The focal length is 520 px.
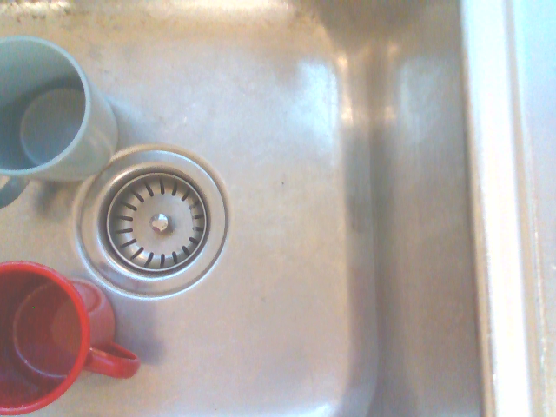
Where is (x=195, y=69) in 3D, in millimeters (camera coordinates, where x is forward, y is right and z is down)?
(417, -64, -110)

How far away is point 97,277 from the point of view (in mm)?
406

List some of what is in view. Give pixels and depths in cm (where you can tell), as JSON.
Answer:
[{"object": "red mug", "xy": [52, 334]}, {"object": "blue-grey mug", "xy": [52, 114], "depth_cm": 40.3}]

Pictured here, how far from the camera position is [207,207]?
1.349 ft

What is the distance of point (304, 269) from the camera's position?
1.339 feet

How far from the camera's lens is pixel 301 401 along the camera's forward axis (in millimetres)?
400

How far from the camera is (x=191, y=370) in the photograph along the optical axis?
0.401 meters

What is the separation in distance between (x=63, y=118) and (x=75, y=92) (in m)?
0.022

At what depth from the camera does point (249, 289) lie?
0.406 meters

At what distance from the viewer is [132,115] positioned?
1.362ft

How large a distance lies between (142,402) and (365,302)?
184mm

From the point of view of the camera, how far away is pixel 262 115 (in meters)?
0.416

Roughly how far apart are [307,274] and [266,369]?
3.08 inches

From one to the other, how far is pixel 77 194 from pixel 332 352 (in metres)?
0.232

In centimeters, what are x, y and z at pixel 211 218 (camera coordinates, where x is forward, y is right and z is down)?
(41.0, -5.2, 0.7)
